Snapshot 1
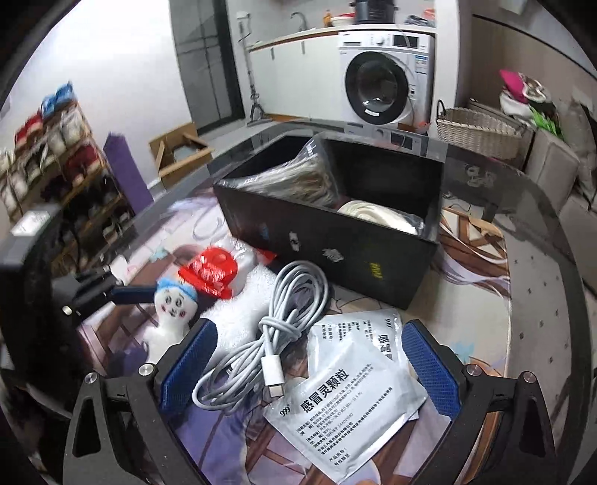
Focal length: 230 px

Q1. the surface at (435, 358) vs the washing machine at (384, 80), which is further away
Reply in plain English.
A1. It would be the washing machine at (384, 80).

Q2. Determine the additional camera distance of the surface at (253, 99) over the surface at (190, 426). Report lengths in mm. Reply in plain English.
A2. Around 1741 millimetres, I think.

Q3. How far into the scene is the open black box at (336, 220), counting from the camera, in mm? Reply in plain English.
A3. 136 millimetres or so.

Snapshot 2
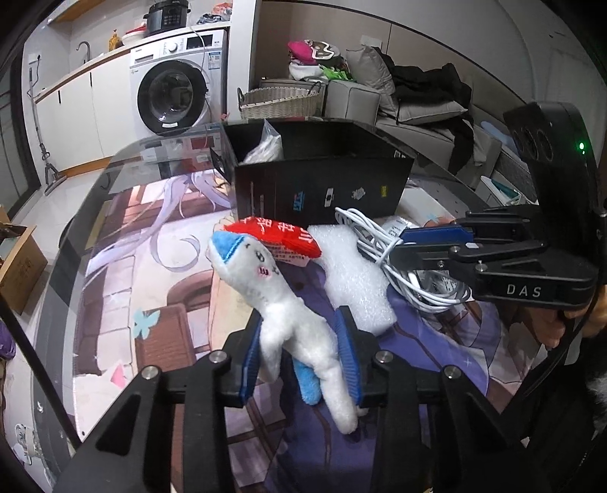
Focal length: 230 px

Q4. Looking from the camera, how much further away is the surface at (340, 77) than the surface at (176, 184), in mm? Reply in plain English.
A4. I'd say 948 millimetres.

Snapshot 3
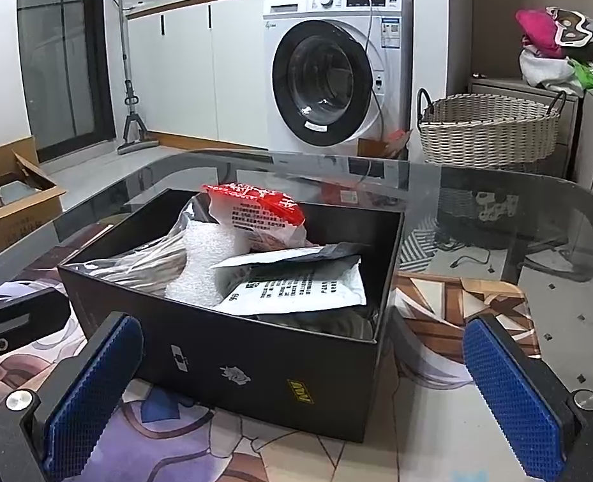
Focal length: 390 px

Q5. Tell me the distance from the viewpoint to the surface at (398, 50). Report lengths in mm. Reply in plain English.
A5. 1195 millimetres or so.

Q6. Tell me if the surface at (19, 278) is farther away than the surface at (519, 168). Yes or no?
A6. no

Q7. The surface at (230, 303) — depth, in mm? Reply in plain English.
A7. That's 178 millimetres.

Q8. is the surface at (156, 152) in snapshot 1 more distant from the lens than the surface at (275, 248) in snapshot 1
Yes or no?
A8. yes

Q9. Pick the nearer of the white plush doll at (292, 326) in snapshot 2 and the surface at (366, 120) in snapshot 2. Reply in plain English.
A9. That's the white plush doll at (292, 326) in snapshot 2.

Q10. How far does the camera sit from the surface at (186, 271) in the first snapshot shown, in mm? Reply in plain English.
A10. Roughly 179 millimetres from the viewpoint.

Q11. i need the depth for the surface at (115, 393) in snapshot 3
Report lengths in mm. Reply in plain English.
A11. Its depth is about 88 millimetres.

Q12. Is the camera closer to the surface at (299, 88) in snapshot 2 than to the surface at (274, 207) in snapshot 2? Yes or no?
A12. no

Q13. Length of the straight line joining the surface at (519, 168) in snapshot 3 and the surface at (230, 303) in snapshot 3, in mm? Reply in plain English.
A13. About 1093 millimetres, straight-line.

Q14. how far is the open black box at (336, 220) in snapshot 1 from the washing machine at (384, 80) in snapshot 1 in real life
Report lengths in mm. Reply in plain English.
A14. About 1428 millimetres.

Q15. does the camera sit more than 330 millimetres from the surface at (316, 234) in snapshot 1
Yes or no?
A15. no

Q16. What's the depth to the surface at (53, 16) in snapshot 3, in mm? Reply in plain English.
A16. The surface at (53, 16) in snapshot 3 sits about 1653 millimetres away.

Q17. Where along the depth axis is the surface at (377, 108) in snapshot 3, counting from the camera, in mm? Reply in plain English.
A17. About 1312 millimetres from the camera.

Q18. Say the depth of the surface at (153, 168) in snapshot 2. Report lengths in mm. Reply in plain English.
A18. That's 309 millimetres.

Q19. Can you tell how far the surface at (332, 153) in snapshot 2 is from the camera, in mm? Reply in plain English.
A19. Maybe 296 millimetres.

